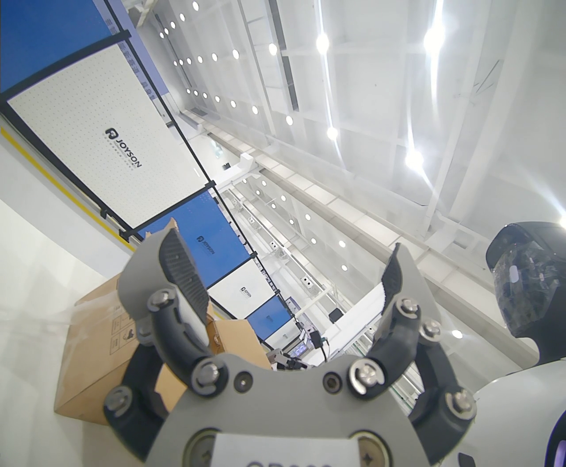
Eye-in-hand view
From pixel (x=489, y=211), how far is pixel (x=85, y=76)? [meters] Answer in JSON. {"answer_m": 5.75}
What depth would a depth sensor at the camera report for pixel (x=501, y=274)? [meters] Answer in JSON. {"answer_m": 0.39}
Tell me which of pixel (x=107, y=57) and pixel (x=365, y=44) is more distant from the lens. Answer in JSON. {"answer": "pixel (x=365, y=44)"}
